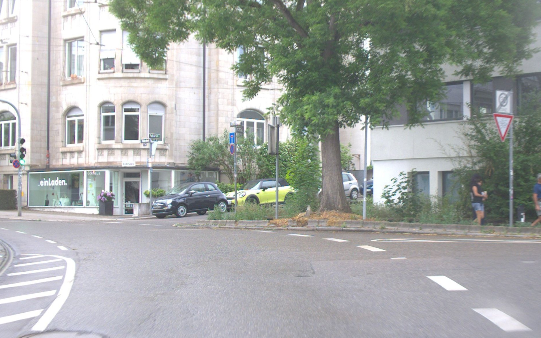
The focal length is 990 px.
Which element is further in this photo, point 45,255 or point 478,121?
point 478,121

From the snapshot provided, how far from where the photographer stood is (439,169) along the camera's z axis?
3569cm

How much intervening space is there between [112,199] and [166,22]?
18.1 meters

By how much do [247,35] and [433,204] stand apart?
882cm

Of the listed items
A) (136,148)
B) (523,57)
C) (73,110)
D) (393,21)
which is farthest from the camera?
(73,110)

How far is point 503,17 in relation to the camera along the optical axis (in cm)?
2708

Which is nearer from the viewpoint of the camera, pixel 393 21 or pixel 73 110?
pixel 393 21

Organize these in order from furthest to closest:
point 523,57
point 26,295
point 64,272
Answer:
point 523,57, point 64,272, point 26,295

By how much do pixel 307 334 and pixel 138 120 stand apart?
4915cm

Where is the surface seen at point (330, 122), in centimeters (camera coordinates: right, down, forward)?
(161, -123, 2643)

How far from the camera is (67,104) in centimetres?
5349

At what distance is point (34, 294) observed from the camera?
12073 millimetres

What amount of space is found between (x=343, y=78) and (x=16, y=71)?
32.0 metres

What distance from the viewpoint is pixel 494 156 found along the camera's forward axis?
96.1ft

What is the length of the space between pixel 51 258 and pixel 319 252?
4.82 meters

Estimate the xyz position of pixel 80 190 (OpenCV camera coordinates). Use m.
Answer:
(-10.26, 1.16, 53.50)

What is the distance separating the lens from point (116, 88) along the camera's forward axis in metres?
50.1

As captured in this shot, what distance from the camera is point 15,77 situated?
181ft

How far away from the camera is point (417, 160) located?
36.5 meters

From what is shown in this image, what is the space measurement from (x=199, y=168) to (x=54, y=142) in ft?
29.5

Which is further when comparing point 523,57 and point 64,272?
point 523,57

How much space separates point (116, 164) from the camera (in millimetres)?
49709

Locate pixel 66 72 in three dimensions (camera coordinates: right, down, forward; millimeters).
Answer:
(-11060, -5221, 53664)
